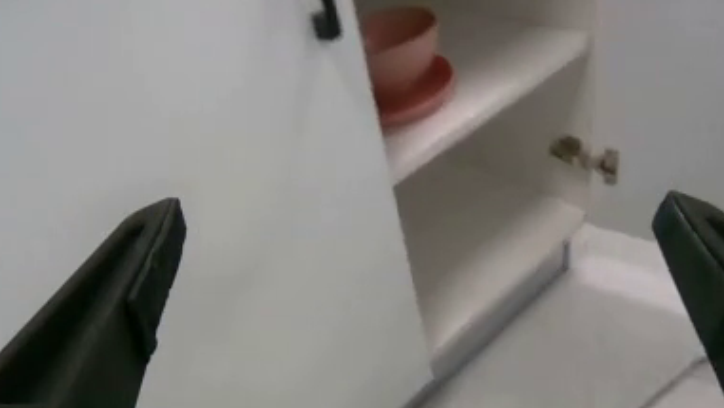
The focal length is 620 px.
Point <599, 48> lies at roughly 31 inches from the camera.
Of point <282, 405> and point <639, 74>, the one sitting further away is point <639, 74>.
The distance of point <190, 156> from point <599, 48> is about 22 inches.
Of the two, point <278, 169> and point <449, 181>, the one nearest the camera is point <278, 169>.
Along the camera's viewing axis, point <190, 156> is 17 inches out.
